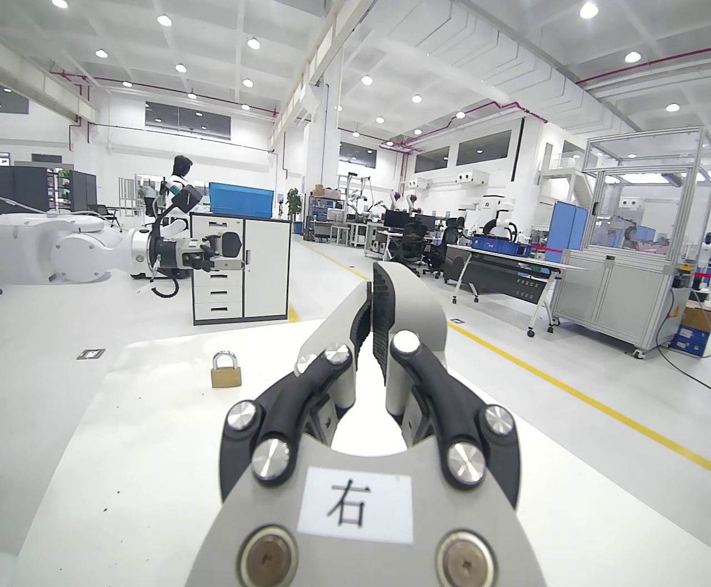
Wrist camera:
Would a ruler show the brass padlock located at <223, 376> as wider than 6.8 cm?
no
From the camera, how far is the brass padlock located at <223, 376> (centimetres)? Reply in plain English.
That's 43.5 cm.
